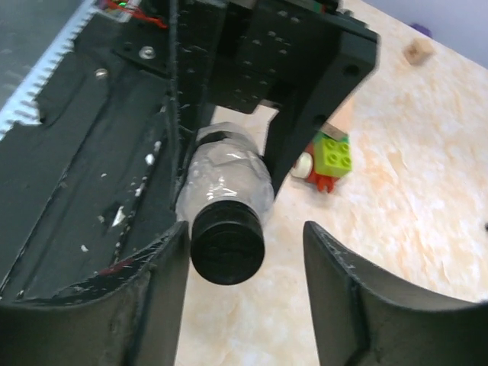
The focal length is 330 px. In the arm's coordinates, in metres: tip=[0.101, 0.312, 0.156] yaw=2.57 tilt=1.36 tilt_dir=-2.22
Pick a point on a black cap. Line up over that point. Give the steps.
Black cap: at (228, 243)
Going straight down, the gripper lands at: (247, 230)
Error right in the image ≈ -0.014 m
Error up in the image ≈ -0.011 m
Image right, in the arm's axes = (cos(yaw), sin(yaw)) = (cos(2.57), sin(2.57)) = (-0.841, 0.541)
Image up, in the arm's axes = (-sin(yaw), cos(yaw)) = (-0.541, -0.841)
Move = error right × image right + error up × image up = -0.014 × (-0.841, 0.541) + (-0.011) × (-0.541, -0.841) = (0.018, 0.002) m
New position = tip + move = (0.101, 0.312) + (0.018, 0.002) = (0.119, 0.314) m
Length of the move = √(0.018² + 0.002²) = 0.018 m
Lined up already (within 0.02 m)? 0.018 < 0.02, so yes
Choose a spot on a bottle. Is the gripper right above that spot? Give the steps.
Bottle: at (226, 200)
Going straight down, the gripper lands at: (247, 230)
Error right in the image ≈ -0.013 m
Error up in the image ≈ 0.011 m
Image right, in the arm's axes = (cos(yaw), sin(yaw)) = (cos(2.57), sin(2.57)) = (-0.841, 0.541)
Image up, in the arm's axes = (-sin(yaw), cos(yaw)) = (-0.541, -0.841)
Move = error right × image right + error up × image up = -0.013 × (-0.841, 0.541) + 0.011 × (-0.541, -0.841) = (0.005, -0.016) m
New position = tip + move = (0.101, 0.312) + (0.005, -0.016) = (0.106, 0.296) m
Length of the move = √(0.005² + (-0.016)²) = 0.017 m
Lined up (within 0.02 m)? 0.017 < 0.02, so yes
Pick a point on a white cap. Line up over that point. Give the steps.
White cap: at (304, 168)
Going straight down, the gripper lands at: (247, 230)
Error right in the image ≈ 0.110 m
Error up in the image ≈ 0.124 m
Image right, in the arm's axes = (cos(yaw), sin(yaw)) = (cos(2.57), sin(2.57)) = (-0.841, 0.541)
Image up, in the arm's axes = (-sin(yaw), cos(yaw)) = (-0.541, -0.841)
Move = error right × image right + error up × image up = 0.110 × (-0.841, 0.541) + 0.124 × (-0.541, -0.841) = (-0.160, -0.045) m
New position = tip + move = (0.101, 0.312) + (-0.160, -0.045) = (-0.059, 0.267) m
Length of the move = √((-0.160)² + (-0.045)²) = 0.166 m
Lined up already (within 0.02 m)? 0.166 ≥ 0.02, so no
